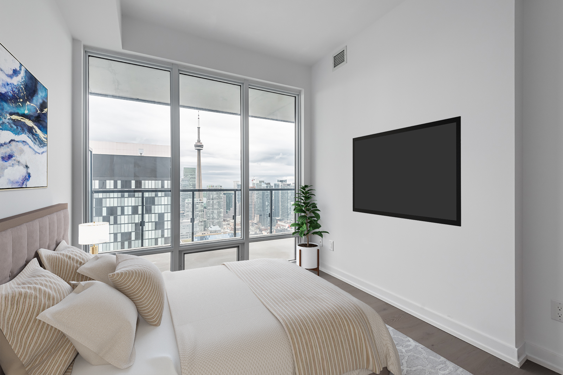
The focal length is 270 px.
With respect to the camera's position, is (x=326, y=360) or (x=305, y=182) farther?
(x=305, y=182)

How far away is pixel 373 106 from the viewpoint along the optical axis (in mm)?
3041

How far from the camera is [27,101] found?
1613mm

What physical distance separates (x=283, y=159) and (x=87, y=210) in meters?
2.52

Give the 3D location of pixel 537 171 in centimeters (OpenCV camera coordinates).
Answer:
(180, -11, 190)

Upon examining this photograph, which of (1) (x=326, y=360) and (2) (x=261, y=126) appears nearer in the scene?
(1) (x=326, y=360)

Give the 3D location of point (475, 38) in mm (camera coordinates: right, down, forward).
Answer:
(1527, -1175, 2127)

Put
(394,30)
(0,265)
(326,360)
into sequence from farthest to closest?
(394,30)
(326,360)
(0,265)

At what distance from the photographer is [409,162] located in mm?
2678

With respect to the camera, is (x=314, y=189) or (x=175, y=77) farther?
(x=314, y=189)

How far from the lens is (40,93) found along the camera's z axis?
5.99ft

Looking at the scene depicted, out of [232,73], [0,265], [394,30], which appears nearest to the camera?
[0,265]

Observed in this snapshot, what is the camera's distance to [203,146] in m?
3.47

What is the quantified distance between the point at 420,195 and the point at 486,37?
1.34m

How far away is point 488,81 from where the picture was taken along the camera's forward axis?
203cm

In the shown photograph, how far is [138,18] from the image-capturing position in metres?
2.95

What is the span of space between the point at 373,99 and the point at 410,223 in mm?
1419

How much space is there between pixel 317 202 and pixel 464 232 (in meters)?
2.08

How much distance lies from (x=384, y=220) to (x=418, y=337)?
1134 mm

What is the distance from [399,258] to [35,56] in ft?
11.1

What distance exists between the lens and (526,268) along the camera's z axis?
196 cm

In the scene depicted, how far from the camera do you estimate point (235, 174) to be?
3.70 m

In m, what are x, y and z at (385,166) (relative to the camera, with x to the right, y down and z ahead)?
(1.13, -0.23, 2.93)
